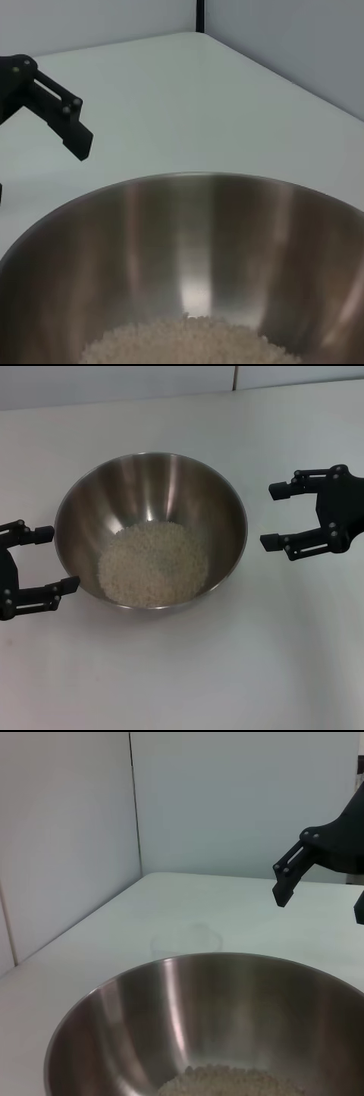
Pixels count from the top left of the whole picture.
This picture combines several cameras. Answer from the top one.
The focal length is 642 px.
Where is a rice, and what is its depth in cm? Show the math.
Location: (190, 353)
Opposite edges: (82, 354), (292, 354)
Apparent span = 292 - 82 = 210 px
Physical span ~ 12.2 cm
Distance = focal length * physical span / apparent span = 642 * 12.2 / 210 = 37.3 cm
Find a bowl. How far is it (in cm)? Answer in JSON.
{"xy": [207, 231], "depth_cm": 41.6}
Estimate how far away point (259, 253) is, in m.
0.40
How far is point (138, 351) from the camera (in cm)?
37.9
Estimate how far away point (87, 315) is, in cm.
38.7
